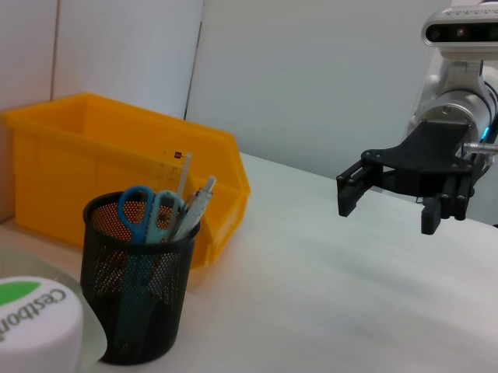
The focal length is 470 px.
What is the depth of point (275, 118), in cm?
88.3
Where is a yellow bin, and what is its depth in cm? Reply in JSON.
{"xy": [85, 147], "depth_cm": 42.2}
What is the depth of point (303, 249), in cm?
57.3
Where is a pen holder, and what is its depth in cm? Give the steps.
Position in the image: (134, 283)
Edge pixels: (82, 270), (185, 292)
Size in pixels = sqrt((185 - 82)**2 + (292 - 270)**2) = 105 px
Actual size ~ 7.6 cm
Distance = focal length * actual size / size in pixels = 470 * 7.6 / 105 = 34.0 cm
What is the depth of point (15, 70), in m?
0.441
